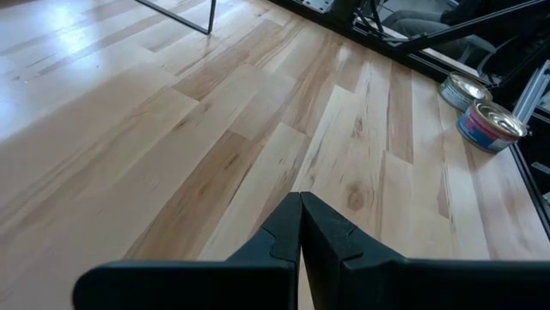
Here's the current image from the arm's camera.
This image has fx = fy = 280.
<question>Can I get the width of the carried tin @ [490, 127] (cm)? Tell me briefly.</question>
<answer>To grasp the carried tin @ [490, 127], the gripper must open about 7.9 cm.</answer>
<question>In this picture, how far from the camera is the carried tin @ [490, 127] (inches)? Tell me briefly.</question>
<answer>Relative to the camera, the carried tin @ [490, 127] sits at a depth of 16.3 in.</answer>
